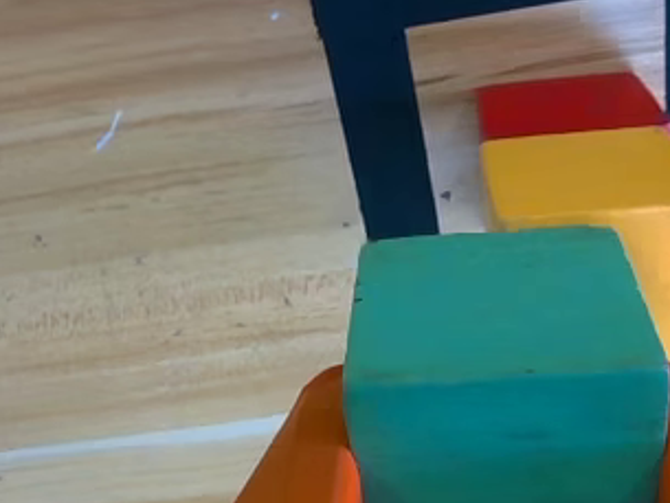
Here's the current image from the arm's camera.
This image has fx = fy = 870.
<question>From the camera, how far is point (207,141)?
[A] 15.1 cm
[B] 23.1 cm</question>
<answer>[B] 23.1 cm</answer>
<question>What's the as-the-crow-flies distance from point (416,425) to point (128,275)?
[A] 15.9 cm
[B] 23.3 cm
[C] 50.2 cm
[D] 34.2 cm</question>
<answer>[A] 15.9 cm</answer>
<question>Distance of point (242,475) from the lens?
[A] 16.5 cm
[B] 48.2 cm
[C] 28.2 cm
[D] 82.2 cm</question>
<answer>[C] 28.2 cm</answer>
<question>From where this photo was taken, how far away is point (253,422)?
[A] 16.1 cm
[B] 27.1 cm
[C] 9.5 cm</question>
<answer>[B] 27.1 cm</answer>
<question>Find the depth of point (416,425).
[A] 5.6 cm
[B] 10.8 cm</question>
<answer>[B] 10.8 cm</answer>
